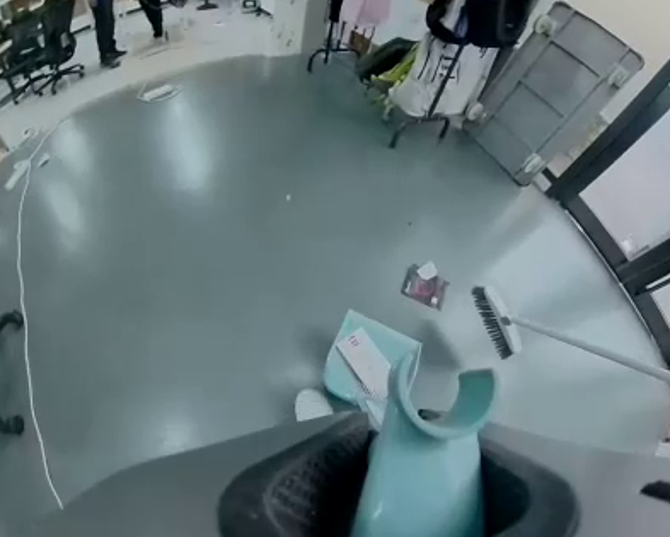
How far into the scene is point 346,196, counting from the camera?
117.2 centimeters

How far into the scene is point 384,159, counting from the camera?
134.2 centimeters

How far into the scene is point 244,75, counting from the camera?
164.7 centimeters

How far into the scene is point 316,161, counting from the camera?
126.8 centimeters

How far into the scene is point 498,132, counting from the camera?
145.8 centimeters

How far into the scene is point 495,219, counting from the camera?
124.0 centimeters

